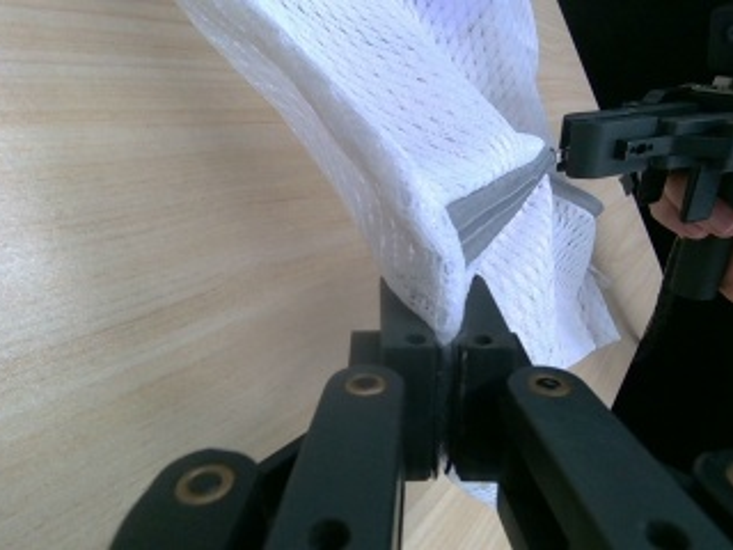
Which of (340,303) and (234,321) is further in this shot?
(340,303)

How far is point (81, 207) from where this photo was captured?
0.107m

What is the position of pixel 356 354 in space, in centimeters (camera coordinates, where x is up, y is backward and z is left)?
(-1.4, -8.6, 0.2)

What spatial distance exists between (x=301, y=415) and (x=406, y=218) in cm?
7.0

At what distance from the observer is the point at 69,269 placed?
0.103 m

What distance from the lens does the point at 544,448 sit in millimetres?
59

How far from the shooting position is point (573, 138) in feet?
0.669

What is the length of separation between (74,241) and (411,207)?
70mm

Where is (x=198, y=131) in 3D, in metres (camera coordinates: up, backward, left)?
(0.038, -0.133, 0.045)

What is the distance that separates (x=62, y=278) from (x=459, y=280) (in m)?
0.079

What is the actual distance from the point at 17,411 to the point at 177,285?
40 millimetres

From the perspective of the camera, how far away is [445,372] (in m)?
0.085

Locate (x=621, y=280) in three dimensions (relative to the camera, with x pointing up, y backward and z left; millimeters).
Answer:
(-5, -388, -203)

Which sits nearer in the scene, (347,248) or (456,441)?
(456,441)

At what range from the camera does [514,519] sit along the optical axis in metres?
0.070

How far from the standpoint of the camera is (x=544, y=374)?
0.239ft

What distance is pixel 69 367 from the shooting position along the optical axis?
0.323 feet

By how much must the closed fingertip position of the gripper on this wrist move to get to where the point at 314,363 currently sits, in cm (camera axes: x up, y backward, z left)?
(-1.8, -3.1, 2.8)

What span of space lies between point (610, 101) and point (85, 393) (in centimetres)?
56.1

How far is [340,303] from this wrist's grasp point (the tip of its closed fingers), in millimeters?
48

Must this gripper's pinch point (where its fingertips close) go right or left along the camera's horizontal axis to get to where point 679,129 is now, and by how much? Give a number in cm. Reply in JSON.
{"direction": "right", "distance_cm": 11.6}

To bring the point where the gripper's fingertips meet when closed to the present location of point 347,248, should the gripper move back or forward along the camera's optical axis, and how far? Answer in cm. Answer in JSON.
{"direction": "forward", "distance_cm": 5.2}

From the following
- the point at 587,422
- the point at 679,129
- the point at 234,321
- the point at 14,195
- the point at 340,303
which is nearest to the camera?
the point at 587,422

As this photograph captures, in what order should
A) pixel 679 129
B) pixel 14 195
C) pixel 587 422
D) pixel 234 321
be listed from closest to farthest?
pixel 587 422
pixel 14 195
pixel 234 321
pixel 679 129

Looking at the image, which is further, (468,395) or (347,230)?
(347,230)

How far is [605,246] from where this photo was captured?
14.90 inches

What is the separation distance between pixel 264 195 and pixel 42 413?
0.077m
